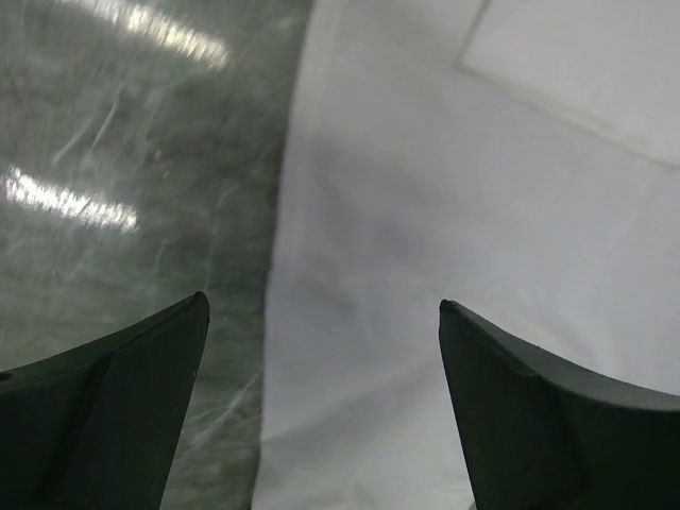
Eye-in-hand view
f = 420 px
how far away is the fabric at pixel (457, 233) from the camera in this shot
about 23.3 cm
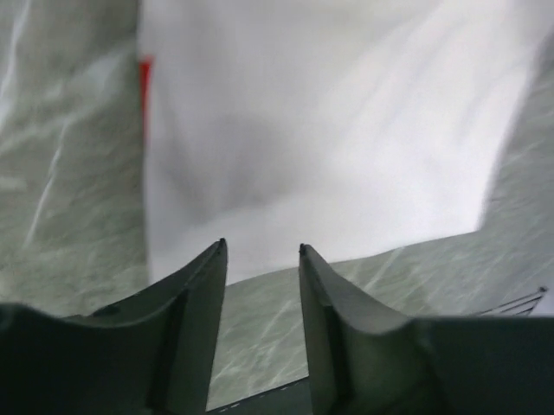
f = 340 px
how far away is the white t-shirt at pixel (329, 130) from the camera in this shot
about 19.2 cm
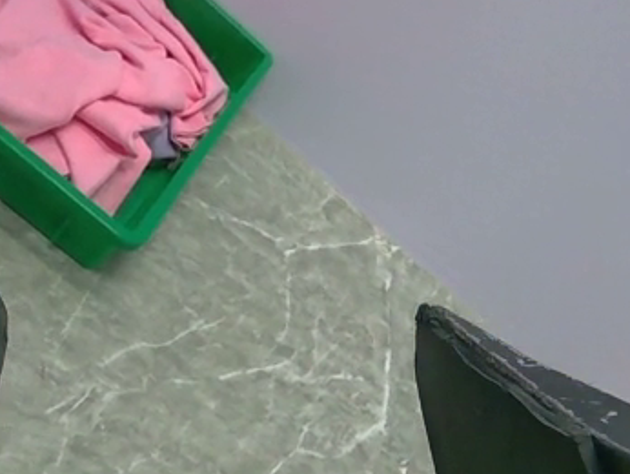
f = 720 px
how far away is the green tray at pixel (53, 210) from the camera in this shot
about 48.1 cm
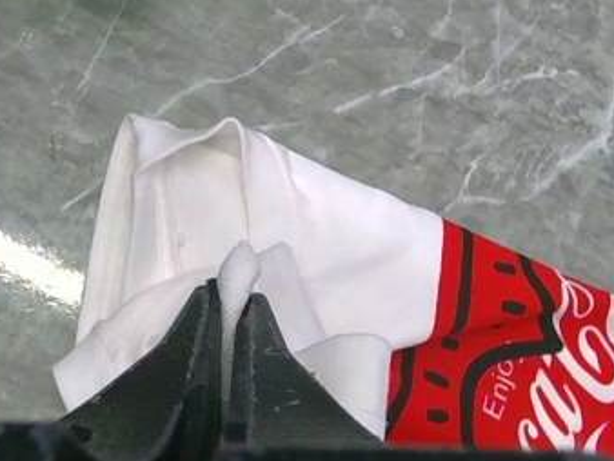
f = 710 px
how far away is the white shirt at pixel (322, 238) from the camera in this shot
about 35.5 cm
